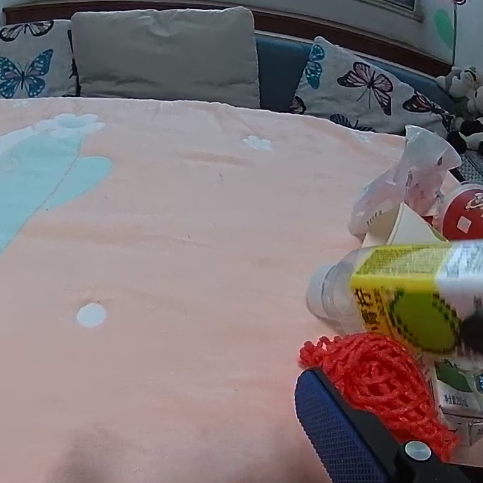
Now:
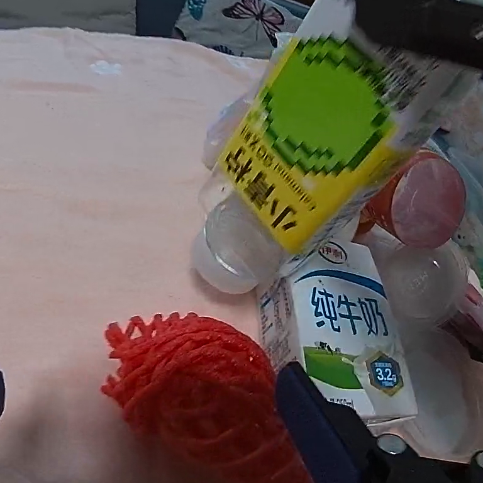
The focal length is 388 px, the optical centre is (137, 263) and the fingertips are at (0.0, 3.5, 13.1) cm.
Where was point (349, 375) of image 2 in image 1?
[463, 382]
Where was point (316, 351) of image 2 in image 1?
[442, 365]
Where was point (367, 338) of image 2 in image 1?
[474, 359]
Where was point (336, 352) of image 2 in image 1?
[454, 367]
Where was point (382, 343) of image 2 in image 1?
out of view
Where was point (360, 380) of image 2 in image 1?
[470, 387]
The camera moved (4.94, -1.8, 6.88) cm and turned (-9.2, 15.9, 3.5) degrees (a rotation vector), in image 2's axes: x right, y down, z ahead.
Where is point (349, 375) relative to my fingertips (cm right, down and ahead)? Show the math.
Match in image 1: (463, 382)
Lens distortion: too large to triangulate
Depth: about 14.2 cm
Right of the camera: about 9.0 cm
Down from the camera: about 4.8 cm
Offset = (right, down, depth) - fingertips = (9.0, 4.8, 14.2) - (0.0, 3.5, 13.1) = (9.0, 1.3, 1.1) cm
Is that point where the fingertips would close? no
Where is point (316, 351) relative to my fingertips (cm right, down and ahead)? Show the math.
Match in image 1: (442, 365)
Lens distortion: too large to triangulate
Depth: about 14.7 cm
Right of the camera: about 7.5 cm
Down from the camera: about 3.7 cm
Offset = (right, down, depth) - fingertips = (7.5, 3.7, 14.7) - (0.0, 3.5, 13.1) = (7.5, 0.2, 1.6) cm
Is that point where the fingertips would close? no
